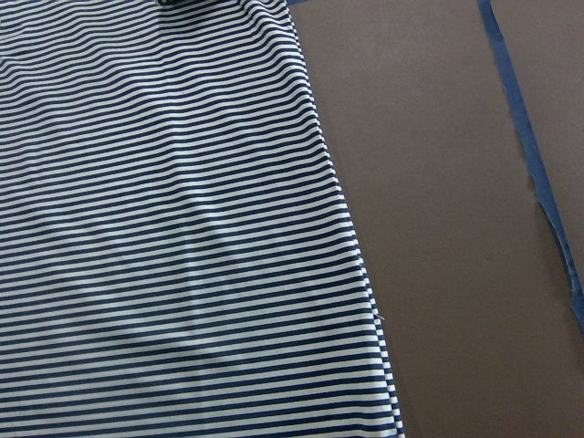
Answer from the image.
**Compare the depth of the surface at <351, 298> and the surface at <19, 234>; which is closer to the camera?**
The surface at <351, 298>.

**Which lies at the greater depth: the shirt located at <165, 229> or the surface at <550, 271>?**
It's the shirt located at <165, 229>.

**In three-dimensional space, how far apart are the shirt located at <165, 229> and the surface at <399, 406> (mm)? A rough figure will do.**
Close to 190 millimeters.

